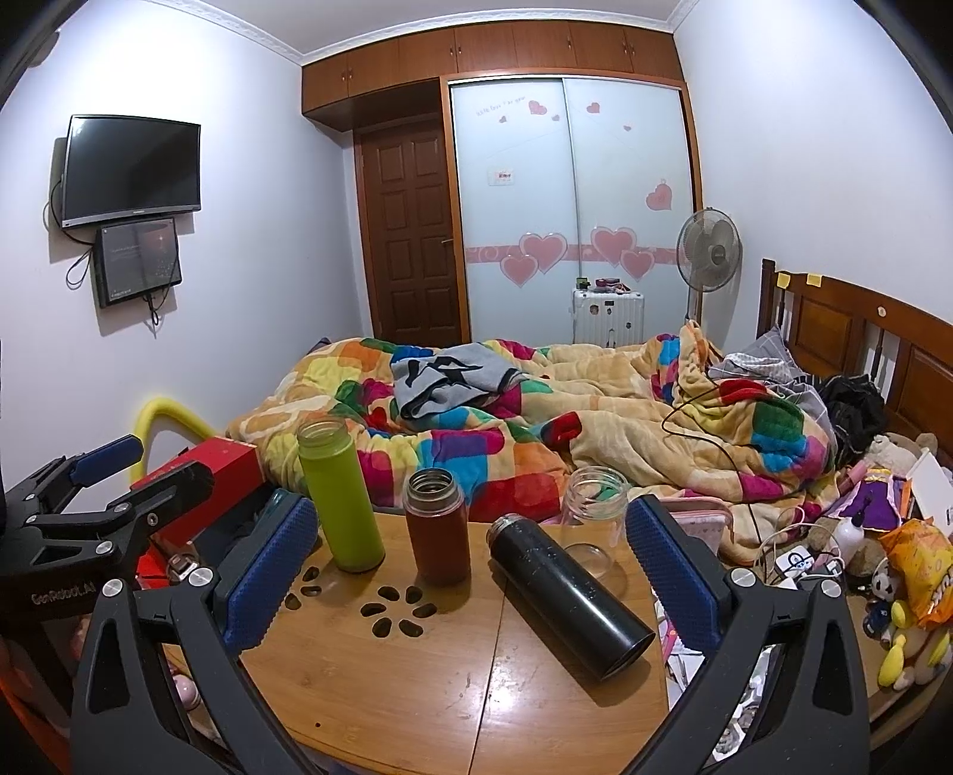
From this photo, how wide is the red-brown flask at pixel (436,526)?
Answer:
approx. 6.1 cm
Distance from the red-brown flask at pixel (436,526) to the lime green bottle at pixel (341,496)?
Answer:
approx. 10.4 cm
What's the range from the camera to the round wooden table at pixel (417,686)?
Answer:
approx. 25.3 cm
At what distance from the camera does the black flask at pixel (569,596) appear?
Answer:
approx. 28.1 cm
